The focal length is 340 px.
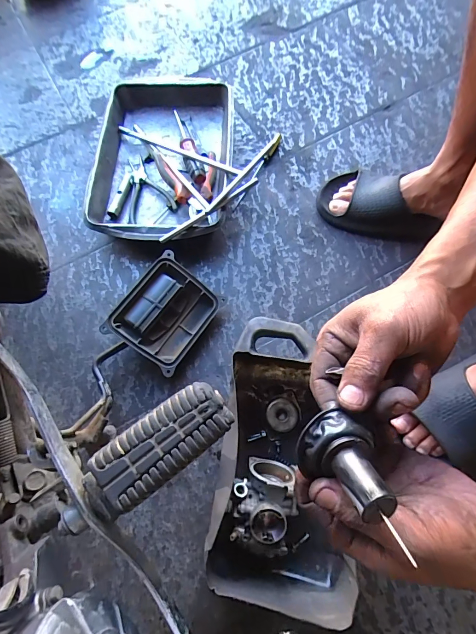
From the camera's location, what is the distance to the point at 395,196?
0.545 m

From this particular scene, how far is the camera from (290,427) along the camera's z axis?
19.28 inches

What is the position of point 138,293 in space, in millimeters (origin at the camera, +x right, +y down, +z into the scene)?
(-154, -36, 535)

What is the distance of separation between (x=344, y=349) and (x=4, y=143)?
81.1 cm

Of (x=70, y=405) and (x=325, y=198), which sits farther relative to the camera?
(x=325, y=198)

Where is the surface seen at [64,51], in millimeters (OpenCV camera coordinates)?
(-399, -610, 788)

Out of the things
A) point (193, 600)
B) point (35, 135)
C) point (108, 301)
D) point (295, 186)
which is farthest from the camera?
point (35, 135)

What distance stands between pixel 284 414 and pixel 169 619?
0.309m

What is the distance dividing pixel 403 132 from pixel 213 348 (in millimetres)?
562

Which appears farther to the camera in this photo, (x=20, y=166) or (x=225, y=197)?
(x=20, y=166)

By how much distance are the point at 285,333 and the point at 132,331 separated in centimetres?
23.0

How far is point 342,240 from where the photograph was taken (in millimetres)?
603

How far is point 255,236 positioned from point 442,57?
58.8 centimetres

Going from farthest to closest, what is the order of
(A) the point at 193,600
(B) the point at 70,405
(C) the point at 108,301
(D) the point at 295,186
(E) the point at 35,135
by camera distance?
(E) the point at 35,135 > (D) the point at 295,186 > (C) the point at 108,301 > (B) the point at 70,405 > (A) the point at 193,600

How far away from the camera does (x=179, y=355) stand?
1.734 feet

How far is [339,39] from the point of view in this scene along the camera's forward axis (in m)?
0.769

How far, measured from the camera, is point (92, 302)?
0.583m

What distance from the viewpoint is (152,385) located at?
1.747 ft

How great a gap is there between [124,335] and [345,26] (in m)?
0.841

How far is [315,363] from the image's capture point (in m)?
0.255

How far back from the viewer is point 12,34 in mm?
814

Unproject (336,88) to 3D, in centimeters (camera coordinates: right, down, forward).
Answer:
(20.4, -47.4, 71.3)
